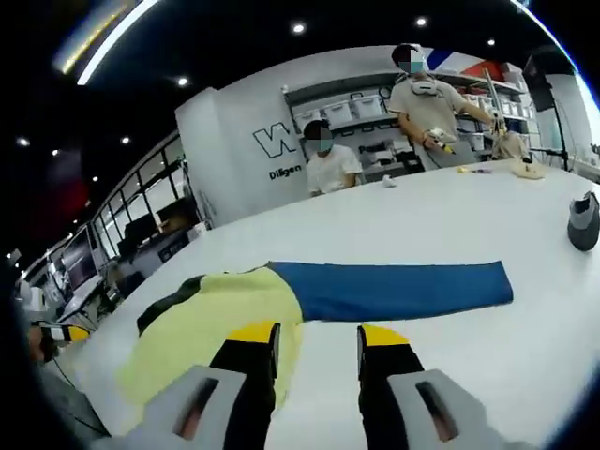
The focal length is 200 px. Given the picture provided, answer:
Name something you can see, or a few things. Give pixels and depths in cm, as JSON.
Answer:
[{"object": "cloth strip", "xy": [395, 288], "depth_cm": 26.9}]

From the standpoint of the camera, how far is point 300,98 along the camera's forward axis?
81.71 inches

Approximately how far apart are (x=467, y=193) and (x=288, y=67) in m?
2.888

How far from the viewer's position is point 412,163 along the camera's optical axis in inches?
73.98

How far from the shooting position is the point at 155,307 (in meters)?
0.369

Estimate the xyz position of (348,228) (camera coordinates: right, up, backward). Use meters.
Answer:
(0.100, 0.023, -0.543)

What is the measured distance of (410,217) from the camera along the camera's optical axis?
19.32 inches

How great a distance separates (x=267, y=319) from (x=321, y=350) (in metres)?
0.109

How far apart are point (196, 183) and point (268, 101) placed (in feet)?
5.095

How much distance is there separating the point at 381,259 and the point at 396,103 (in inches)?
52.27

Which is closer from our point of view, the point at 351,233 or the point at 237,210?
the point at 351,233

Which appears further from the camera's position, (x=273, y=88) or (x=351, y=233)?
(x=273, y=88)

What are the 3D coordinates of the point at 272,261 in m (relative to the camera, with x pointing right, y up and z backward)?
(-0.099, -0.062, -0.491)

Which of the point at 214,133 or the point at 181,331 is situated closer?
the point at 181,331

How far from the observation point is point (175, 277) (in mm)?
580

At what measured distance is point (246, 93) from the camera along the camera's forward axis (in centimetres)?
223.4

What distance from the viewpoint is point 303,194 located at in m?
2.787

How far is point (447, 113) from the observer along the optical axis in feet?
2.966
